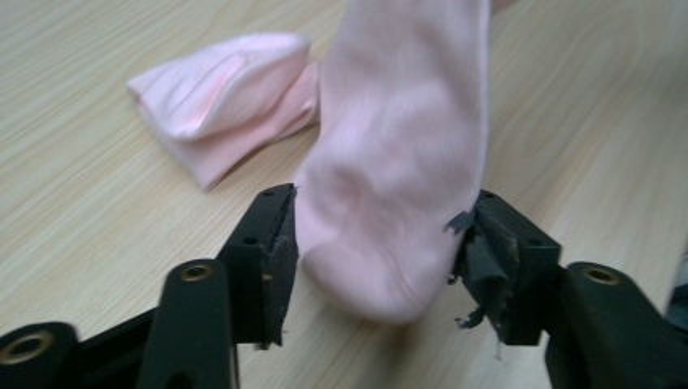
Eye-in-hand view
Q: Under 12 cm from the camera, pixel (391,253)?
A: yes
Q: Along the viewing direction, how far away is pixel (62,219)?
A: 15.0 cm
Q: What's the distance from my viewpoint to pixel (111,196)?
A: 15.5 cm
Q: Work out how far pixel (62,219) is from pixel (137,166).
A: 3.7 cm
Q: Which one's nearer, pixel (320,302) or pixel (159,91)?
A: pixel (320,302)
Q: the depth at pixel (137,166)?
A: 16.3 cm
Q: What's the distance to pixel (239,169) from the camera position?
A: 15.9 cm
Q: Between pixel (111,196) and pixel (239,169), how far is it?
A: 5.8 cm
